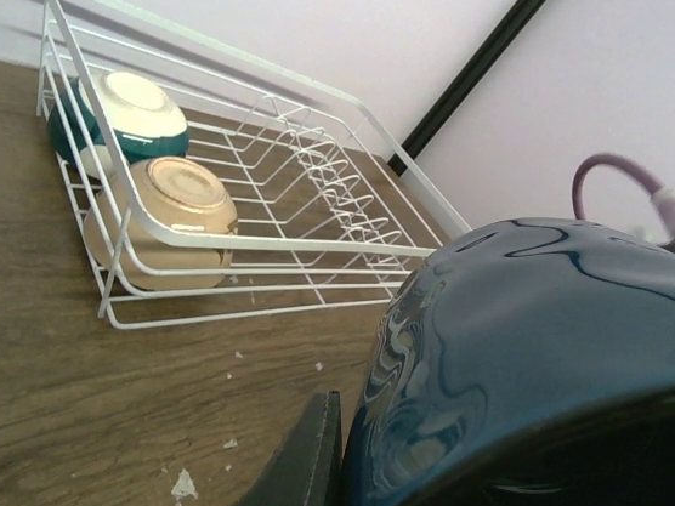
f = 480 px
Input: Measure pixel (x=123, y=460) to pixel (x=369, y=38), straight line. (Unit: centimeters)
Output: 62.7 cm
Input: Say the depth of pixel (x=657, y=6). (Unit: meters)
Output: 0.672 m
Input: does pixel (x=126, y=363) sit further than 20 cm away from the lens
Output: Yes
